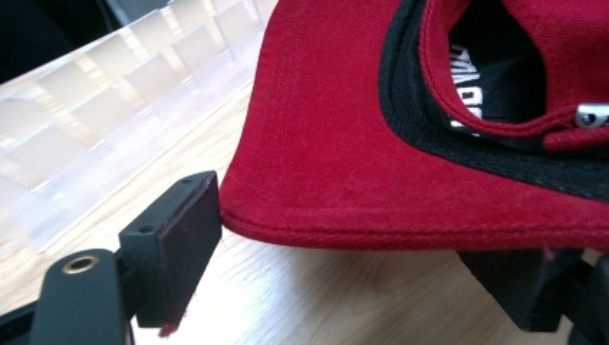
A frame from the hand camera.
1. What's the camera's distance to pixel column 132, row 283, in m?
approximately 0.062 m
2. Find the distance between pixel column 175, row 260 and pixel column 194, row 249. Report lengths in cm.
approximately 1.0 cm
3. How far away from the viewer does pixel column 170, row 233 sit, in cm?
approximately 6.6 cm
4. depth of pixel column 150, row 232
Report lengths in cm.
approximately 6.4 cm
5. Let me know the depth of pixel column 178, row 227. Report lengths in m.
approximately 0.070 m
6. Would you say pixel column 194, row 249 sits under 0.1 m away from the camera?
yes
